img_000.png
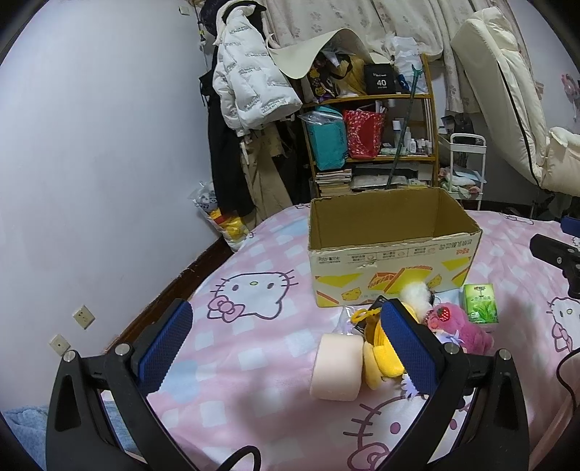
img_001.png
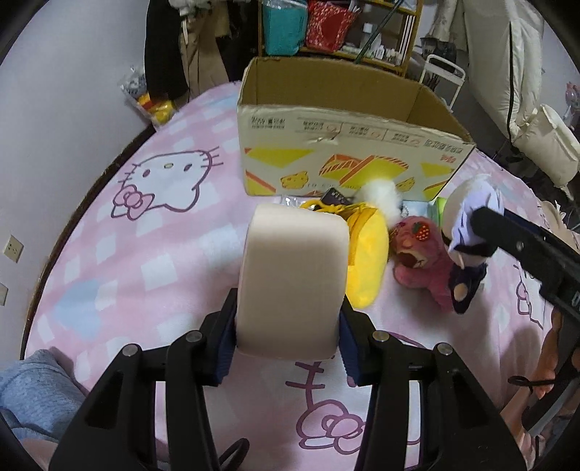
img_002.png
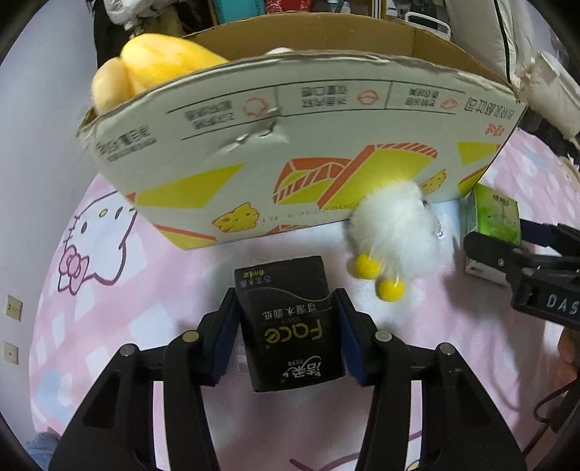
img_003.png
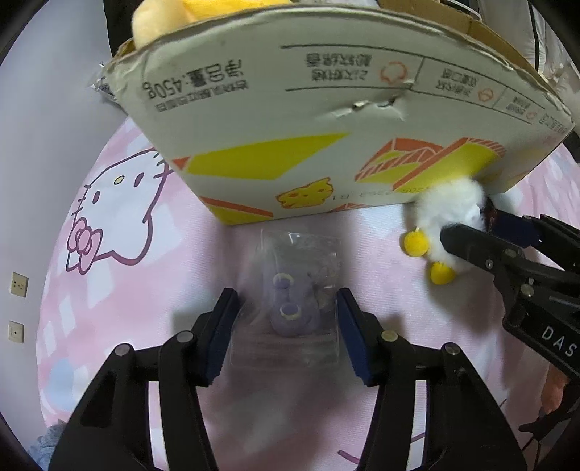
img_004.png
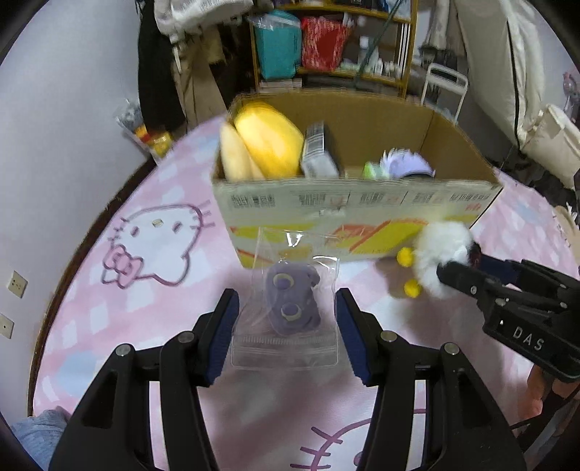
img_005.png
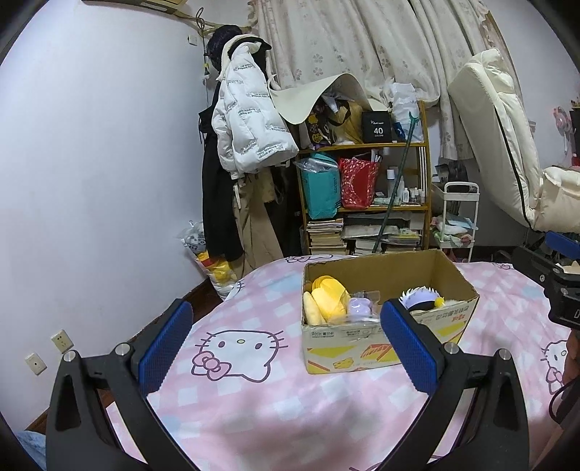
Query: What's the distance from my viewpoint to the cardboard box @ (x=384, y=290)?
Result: Roughly 36.6 centimetres.
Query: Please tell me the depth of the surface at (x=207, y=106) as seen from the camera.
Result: Roughly 122.7 centimetres.
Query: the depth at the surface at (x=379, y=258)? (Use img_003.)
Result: Roughly 12.1 centimetres.
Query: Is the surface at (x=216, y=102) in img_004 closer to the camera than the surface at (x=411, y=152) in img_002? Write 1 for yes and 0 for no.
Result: 0
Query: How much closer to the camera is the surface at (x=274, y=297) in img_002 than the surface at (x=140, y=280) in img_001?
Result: 8.2 centimetres.
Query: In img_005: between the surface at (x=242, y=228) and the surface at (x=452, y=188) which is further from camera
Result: The surface at (x=242, y=228).
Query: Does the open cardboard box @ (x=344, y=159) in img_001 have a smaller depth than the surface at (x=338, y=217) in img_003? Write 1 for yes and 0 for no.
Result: 0
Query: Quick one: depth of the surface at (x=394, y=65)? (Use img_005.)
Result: Roughly 89.2 centimetres.
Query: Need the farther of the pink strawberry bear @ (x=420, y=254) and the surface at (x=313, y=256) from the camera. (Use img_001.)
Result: The pink strawberry bear @ (x=420, y=254).
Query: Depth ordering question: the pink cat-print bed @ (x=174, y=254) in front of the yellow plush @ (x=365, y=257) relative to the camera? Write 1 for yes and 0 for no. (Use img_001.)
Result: 0
